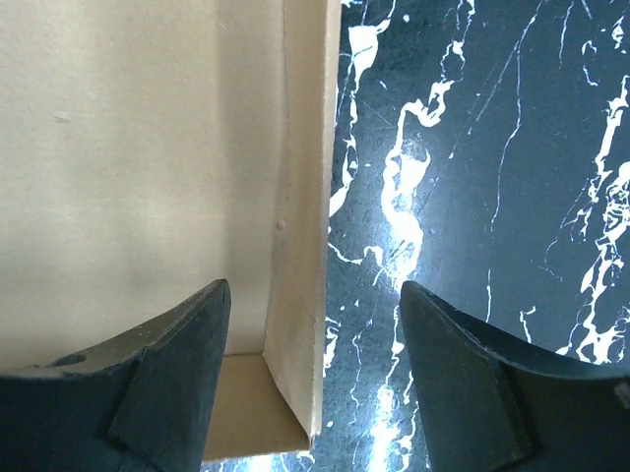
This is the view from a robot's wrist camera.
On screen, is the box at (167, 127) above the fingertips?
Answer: Yes.
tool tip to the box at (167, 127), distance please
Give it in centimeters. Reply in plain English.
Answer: 9.1 centimeters from the fingertips.
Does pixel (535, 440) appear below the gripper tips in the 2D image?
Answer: Yes.
